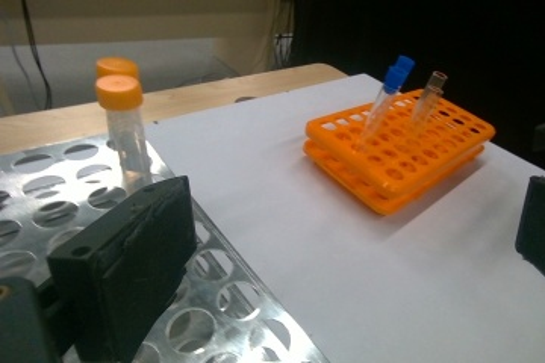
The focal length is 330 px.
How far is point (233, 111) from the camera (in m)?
0.42
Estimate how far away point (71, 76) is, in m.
1.44
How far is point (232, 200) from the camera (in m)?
0.30
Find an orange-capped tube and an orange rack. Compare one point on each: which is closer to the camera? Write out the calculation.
Orange-capped tube: pixel (118, 91), depth ≈ 16.5 cm
Orange rack: pixel (388, 171), depth ≈ 30.8 cm
Compare the depths: 16.5 < 30.8
Closer to the camera: orange-capped tube
